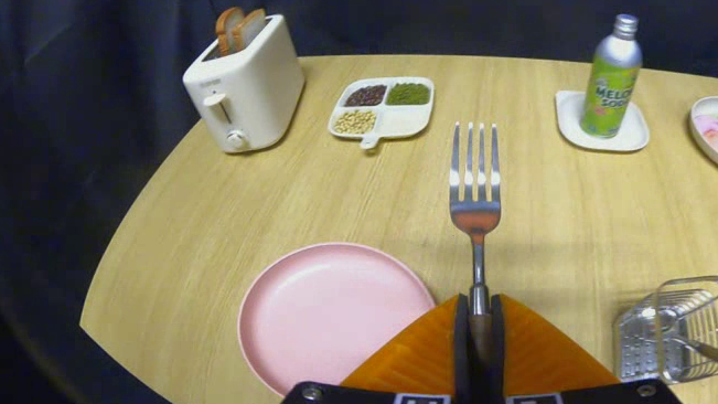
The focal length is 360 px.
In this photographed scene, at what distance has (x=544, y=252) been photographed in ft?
1.118

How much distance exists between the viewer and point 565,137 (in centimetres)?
43.7

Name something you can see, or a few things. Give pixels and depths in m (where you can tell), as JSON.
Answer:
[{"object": "wooden table", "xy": [560, 226], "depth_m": 0.352}, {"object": "pink plate", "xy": [323, 315], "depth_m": 0.360}, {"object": "metal fork", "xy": [474, 188]}, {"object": "wire cutlery holder", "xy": [682, 331]}, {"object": "white coaster", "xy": [629, 140], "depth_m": 0.388}]

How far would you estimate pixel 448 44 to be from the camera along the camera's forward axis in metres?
0.716

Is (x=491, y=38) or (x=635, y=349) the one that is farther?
(x=491, y=38)

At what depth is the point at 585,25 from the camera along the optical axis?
530 mm

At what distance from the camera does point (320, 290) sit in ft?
1.241

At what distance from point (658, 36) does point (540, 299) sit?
0.663m

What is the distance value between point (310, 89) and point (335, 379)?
582 millimetres

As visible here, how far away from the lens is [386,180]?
18.63 inches

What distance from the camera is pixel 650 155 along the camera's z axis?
0.366m

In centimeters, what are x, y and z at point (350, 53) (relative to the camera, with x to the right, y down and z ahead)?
(-4.3, -42.0, 84.9)

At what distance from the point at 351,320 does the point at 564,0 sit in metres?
0.709

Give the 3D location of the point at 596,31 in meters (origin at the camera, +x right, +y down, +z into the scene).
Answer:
(0.453, -0.391, 0.528)

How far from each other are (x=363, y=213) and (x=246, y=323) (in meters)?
0.209

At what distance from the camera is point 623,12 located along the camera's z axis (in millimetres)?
462

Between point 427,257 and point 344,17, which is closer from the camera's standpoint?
point 427,257

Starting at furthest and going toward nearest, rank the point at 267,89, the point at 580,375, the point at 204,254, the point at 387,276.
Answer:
1. the point at 267,89
2. the point at 204,254
3. the point at 387,276
4. the point at 580,375
